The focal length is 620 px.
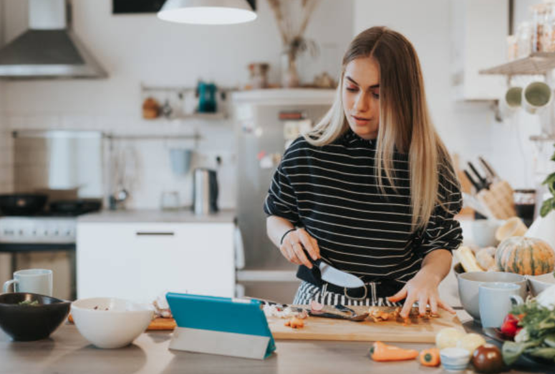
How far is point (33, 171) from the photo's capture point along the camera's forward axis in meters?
4.55

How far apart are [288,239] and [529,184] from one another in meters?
2.04

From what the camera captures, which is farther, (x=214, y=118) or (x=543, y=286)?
(x=214, y=118)

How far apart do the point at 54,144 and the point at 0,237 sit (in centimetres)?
87

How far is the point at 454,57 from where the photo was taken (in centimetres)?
360

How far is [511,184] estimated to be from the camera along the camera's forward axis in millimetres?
3441

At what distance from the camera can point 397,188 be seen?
1661 millimetres

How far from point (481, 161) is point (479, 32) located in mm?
742

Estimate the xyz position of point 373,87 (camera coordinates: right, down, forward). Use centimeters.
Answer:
(25, -26, 159)

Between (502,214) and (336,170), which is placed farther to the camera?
(502,214)

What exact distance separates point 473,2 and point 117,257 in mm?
2560

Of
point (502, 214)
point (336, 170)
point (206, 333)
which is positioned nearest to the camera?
point (206, 333)

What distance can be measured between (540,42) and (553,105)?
1.23ft

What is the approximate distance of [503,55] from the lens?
3.42 m

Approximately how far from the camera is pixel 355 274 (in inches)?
66.2

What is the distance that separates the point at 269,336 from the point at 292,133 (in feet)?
8.93

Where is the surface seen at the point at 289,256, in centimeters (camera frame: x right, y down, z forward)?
(3, 17, 155)

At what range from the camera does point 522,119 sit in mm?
3250

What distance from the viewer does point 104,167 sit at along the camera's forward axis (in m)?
4.52

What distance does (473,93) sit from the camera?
3.42m

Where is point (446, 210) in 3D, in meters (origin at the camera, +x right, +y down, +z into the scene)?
(0.45, 0.06, 1.64)

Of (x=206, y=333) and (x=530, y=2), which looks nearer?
(x=206, y=333)

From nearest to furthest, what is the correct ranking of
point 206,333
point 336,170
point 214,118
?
point 206,333
point 336,170
point 214,118
